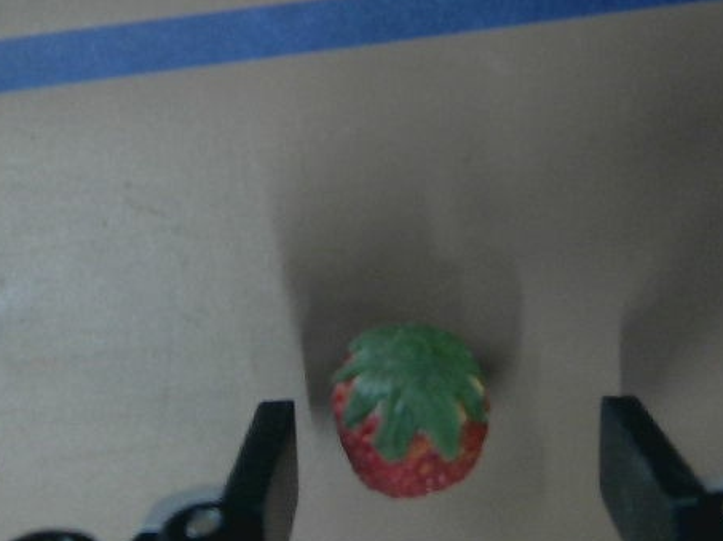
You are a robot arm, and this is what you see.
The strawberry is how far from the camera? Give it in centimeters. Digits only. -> 13.4
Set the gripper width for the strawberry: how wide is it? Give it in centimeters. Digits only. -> 2.9
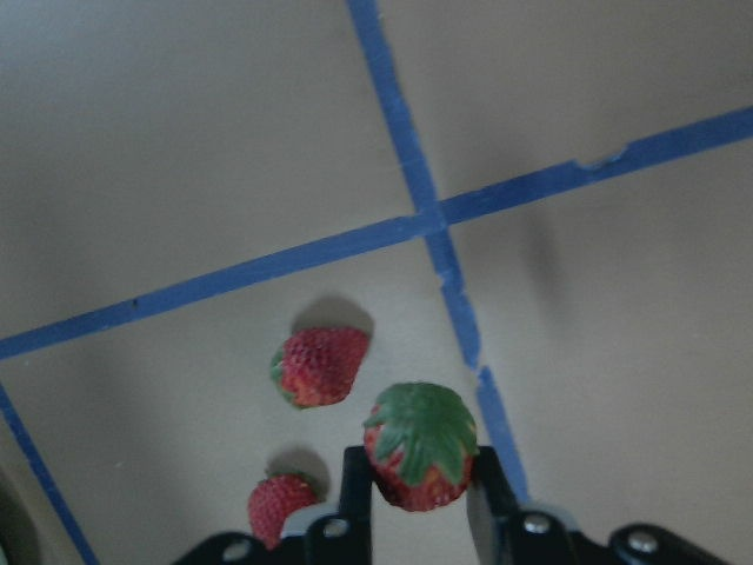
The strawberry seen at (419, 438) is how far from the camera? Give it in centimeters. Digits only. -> 13.5
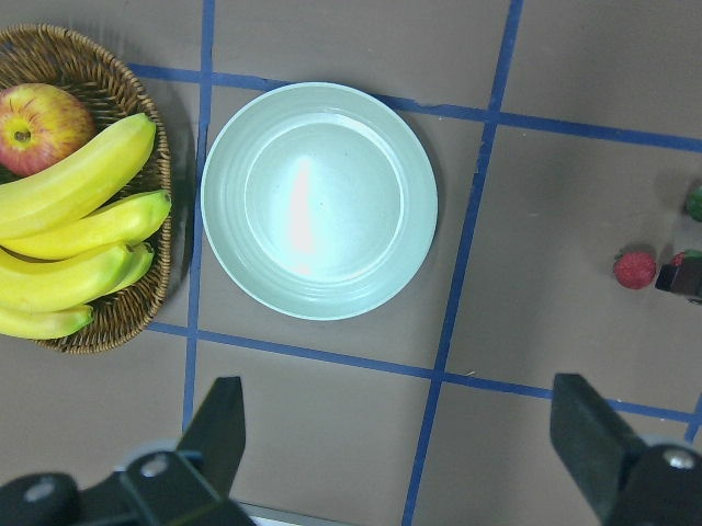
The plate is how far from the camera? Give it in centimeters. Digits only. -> 43.9
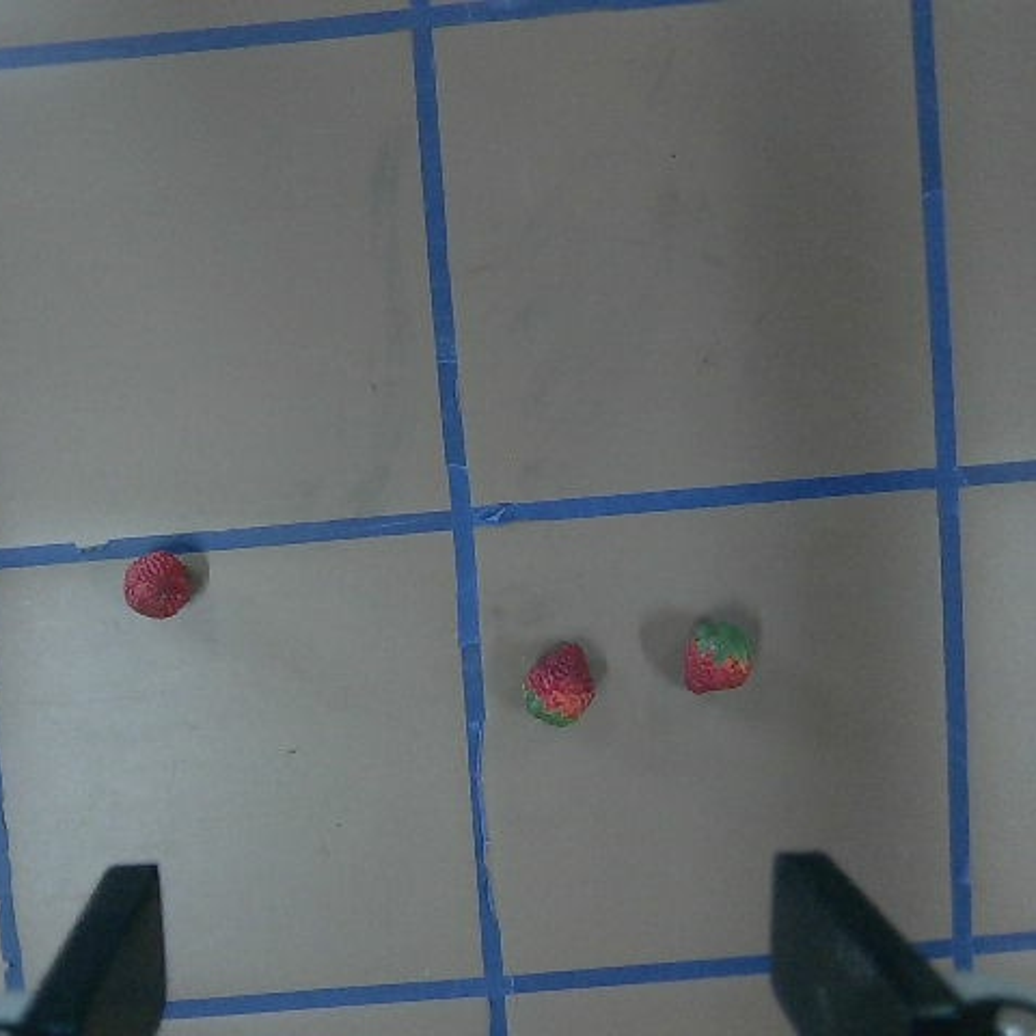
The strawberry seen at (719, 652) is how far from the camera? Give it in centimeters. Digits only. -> 46.8
